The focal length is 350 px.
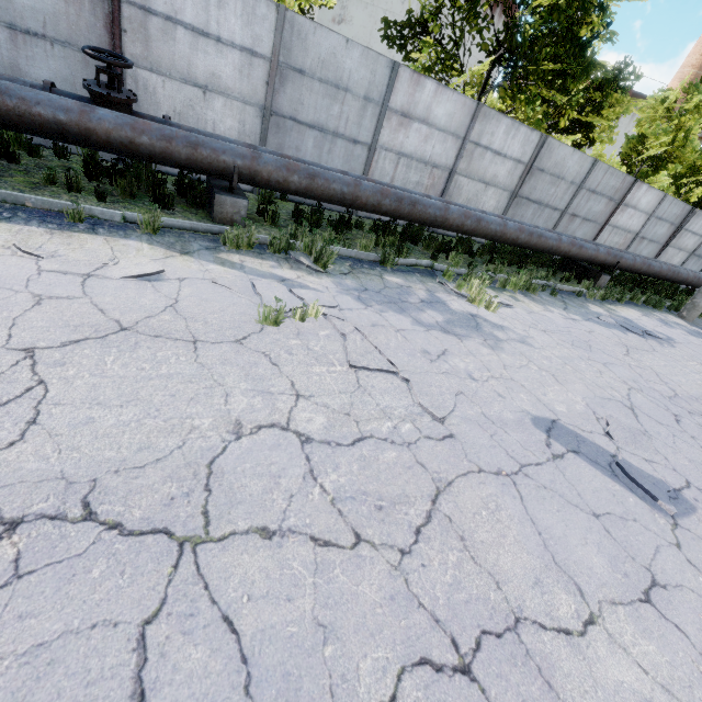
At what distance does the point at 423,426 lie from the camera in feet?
10.8

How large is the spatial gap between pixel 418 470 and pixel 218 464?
4.98 ft

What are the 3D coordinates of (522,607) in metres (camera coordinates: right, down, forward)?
(1.05, 1.56, 2.14)

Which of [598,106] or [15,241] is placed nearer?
[15,241]

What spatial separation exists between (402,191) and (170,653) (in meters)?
8.05

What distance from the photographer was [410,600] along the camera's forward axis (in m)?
1.99

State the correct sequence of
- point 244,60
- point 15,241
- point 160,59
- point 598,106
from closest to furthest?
1. point 15,241
2. point 160,59
3. point 244,60
4. point 598,106

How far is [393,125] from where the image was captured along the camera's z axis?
31.0 feet

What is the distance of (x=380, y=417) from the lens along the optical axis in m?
3.23

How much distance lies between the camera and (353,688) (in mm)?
1604

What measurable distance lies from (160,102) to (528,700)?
1021 cm

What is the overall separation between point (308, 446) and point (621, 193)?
17.6m

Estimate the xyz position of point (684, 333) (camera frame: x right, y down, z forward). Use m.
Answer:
(9.78, -0.50, 10.27)

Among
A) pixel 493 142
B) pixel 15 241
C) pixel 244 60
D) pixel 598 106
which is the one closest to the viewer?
pixel 15 241

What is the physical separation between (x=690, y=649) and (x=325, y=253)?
572cm

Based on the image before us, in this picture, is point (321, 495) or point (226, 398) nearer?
point (321, 495)

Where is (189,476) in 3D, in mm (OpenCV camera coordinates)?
(-1022, 793, 2217)

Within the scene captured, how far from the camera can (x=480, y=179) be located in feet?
37.6

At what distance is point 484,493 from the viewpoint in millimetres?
2826

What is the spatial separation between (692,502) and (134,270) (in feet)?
21.1

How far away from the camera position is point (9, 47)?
20.4 ft

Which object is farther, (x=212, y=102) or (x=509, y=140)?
(x=509, y=140)

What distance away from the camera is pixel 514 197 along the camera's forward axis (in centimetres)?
1235
